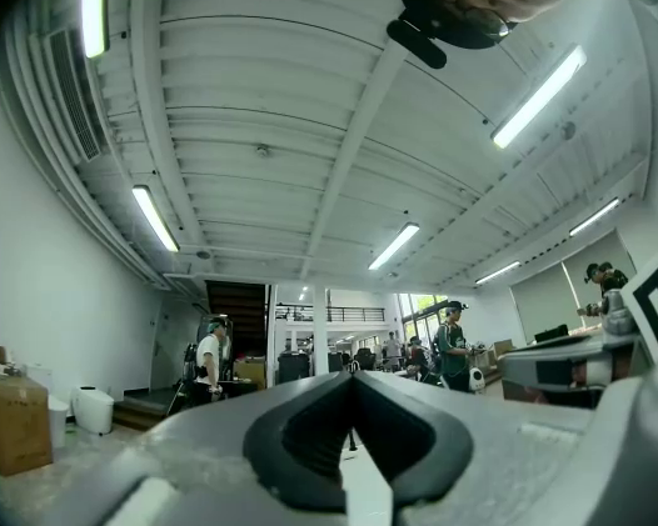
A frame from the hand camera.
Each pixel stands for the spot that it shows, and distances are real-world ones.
From pixel (487, 326) to pixel (353, 210) it is 5.2 metres.
Pixel (213, 206) lies at roughly 2.1 metres from the camera.
Seen from the camera, pixel (400, 209) lies at a depth of 2.3 metres.
The camera is separated from pixel (269, 294) by 4.0 metres.
Between pixel (278, 110) and pixel (229, 223), the lens is nearest to pixel (278, 110).
As the crow flies, pixel (269, 294) to pixel (213, 206) is 2.3 metres.
Looking through the camera, pixel (487, 326) is about 4.1 metres away.
